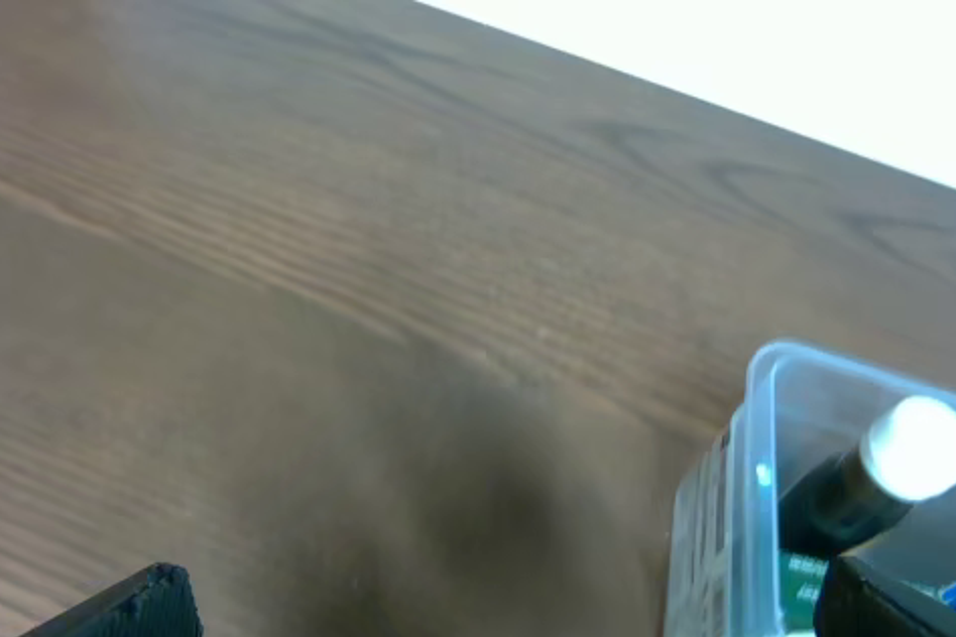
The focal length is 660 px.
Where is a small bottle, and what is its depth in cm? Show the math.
Pixel: (914, 456)
Edges: (849, 450), (901, 520)
Size in pixels = √((901 - 849)² + (520 - 450)²) = 87 px
Real size ≈ 3.0 cm
Depth = focal length × real size / size in pixels = 660 × 3.0 / 87 = 22.8 cm
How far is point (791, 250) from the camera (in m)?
0.453
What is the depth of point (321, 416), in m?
0.305
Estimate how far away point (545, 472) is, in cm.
31.2
